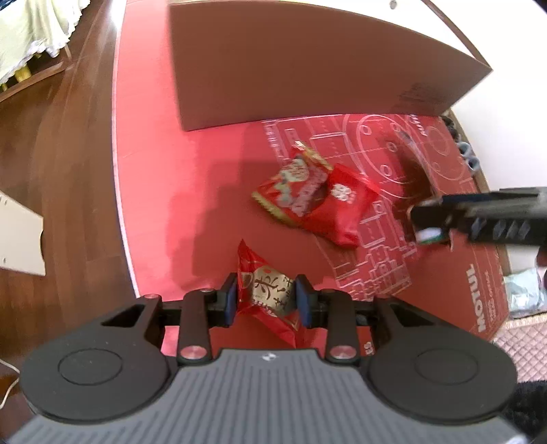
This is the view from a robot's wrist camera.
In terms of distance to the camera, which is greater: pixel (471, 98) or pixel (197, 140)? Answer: Pixel (471, 98), it's more distant.
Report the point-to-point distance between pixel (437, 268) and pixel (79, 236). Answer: About 97.1 centimetres.
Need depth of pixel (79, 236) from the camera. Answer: It's 71.2 centimetres away.
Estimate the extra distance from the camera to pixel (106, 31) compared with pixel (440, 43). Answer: Looks like 86.6 centimetres.
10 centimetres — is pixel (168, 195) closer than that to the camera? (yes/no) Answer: No
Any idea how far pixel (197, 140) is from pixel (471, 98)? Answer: Looks like 185.3 centimetres.
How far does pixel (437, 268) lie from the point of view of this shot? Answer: 20.9 centimetres from the camera.
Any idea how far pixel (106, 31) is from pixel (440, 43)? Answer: I'd say 176.2 centimetres.
